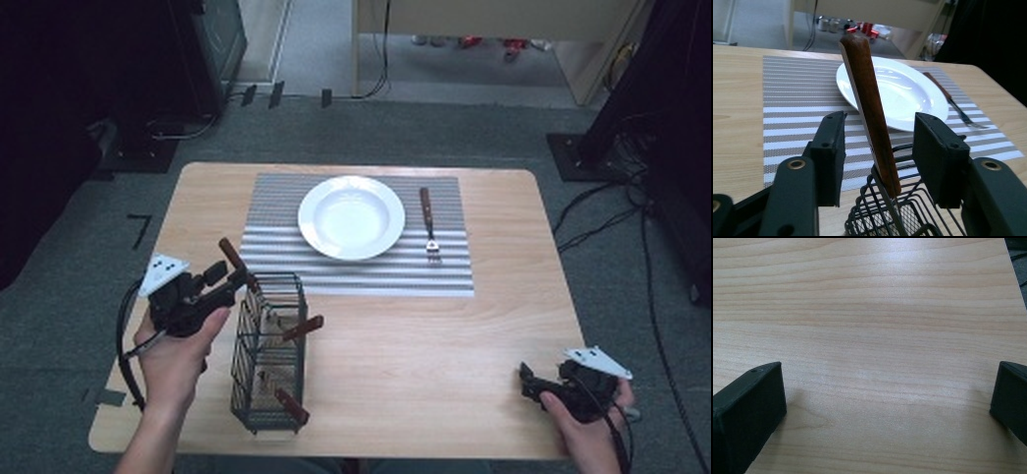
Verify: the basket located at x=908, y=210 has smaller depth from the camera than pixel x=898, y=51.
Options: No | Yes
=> Yes
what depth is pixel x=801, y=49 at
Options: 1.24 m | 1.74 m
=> 1.74 m
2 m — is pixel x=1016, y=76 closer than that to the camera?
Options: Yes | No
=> Yes
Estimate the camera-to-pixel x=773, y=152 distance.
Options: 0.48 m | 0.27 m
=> 0.27 m
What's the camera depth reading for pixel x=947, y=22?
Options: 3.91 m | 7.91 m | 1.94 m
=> 1.94 m
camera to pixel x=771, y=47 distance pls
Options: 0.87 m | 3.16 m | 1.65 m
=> 1.65 m
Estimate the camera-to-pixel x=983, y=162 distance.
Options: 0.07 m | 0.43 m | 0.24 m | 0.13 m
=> 0.07 m
